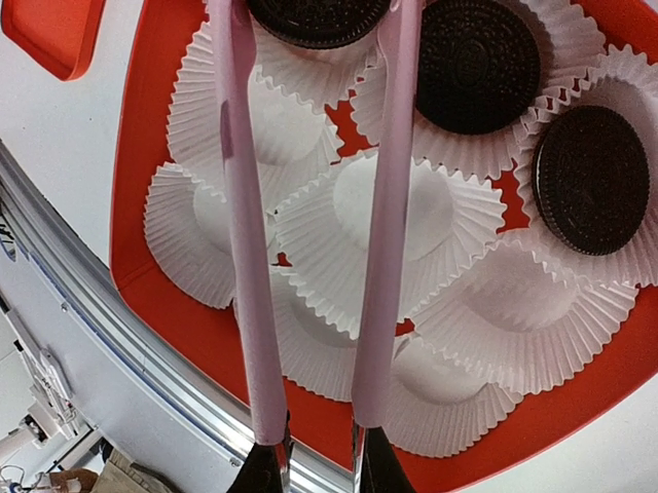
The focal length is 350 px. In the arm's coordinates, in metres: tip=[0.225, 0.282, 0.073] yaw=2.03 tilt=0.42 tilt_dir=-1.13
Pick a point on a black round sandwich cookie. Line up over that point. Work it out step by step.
Black round sandwich cookie: pixel (590, 168)
Going straight down, the gripper lands at: (372, 324)
Error right in the image ≈ 0.065 m
Error up in the image ≈ 0.073 m
Image right, in the arm's axes = (cos(yaw), sin(yaw)) = (cos(2.03), sin(2.03)) = (-0.443, 0.896)
Image up, in the arm's axes = (-sin(yaw), cos(yaw)) = (-0.896, -0.443)
Move = error right * image right + error up * image up = 0.065 * (-0.443, 0.896) + 0.073 * (-0.896, -0.443) = (-0.094, 0.026) m
New position = tip + move = (0.225, 0.282) + (-0.094, 0.026) = (0.131, 0.308) m
Distance to move = sqrt((-0.094)^2 + 0.026^2) = 0.098 m
Already lined up (within 0.02 m)? 0.098 >= 0.02, so no
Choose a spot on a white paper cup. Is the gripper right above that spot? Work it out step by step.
White paper cup: pixel (524, 324)
Going straight down, the gripper lands at: (372, 324)
Error right in the image ≈ 0.061 m
Error up in the image ≈ 0.007 m
Image right, in the arm's axes = (cos(yaw), sin(yaw)) = (cos(2.03), sin(2.03)) = (-0.443, 0.896)
Image up, in the arm's axes = (-sin(yaw), cos(yaw)) = (-0.896, -0.443)
Move = error right * image right + error up * image up = 0.061 * (-0.443, 0.896) + 0.007 * (-0.896, -0.443) = (-0.033, 0.052) m
New position = tip + move = (0.225, 0.282) + (-0.033, 0.052) = (0.192, 0.334) m
Distance to move = sqrt((-0.033)^2 + 0.052^2) = 0.062 m
Lined up (within 0.02 m)? 0.062 >= 0.02, so no
